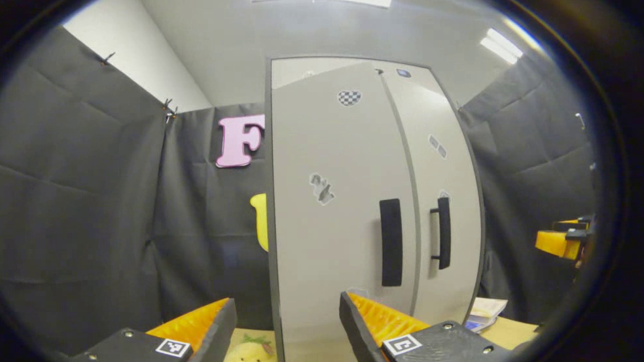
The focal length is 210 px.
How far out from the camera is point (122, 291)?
1.463ft

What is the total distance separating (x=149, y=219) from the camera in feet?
2.642

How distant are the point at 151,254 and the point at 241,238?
0.515m

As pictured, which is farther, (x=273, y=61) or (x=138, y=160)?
(x=138, y=160)

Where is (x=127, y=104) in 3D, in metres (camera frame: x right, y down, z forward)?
(-1.034, -0.525, 0.704)

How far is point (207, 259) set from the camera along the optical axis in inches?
33.90

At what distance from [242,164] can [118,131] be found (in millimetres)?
754

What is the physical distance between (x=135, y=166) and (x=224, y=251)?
0.715 meters

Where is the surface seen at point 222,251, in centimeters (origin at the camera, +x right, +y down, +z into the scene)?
(-48.6, 40.4, 90.2)

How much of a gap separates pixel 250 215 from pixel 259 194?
0.450ft

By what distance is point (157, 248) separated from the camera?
783mm

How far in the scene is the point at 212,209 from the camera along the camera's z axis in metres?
0.984

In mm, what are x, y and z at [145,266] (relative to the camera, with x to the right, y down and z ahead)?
(-838, 468, 661)

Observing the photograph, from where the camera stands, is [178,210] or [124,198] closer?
[124,198]

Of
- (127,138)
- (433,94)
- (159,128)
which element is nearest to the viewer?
(433,94)

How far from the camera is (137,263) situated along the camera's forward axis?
2.006ft

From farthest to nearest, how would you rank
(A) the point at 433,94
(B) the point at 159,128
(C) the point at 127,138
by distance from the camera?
1. (B) the point at 159,128
2. (C) the point at 127,138
3. (A) the point at 433,94

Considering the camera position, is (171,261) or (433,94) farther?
(171,261)

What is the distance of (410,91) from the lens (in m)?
0.542

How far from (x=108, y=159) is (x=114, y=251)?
1.585ft

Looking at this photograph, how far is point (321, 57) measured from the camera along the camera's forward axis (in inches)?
23.36

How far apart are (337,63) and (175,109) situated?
53.88 inches

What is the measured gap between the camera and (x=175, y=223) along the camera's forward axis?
0.884 meters
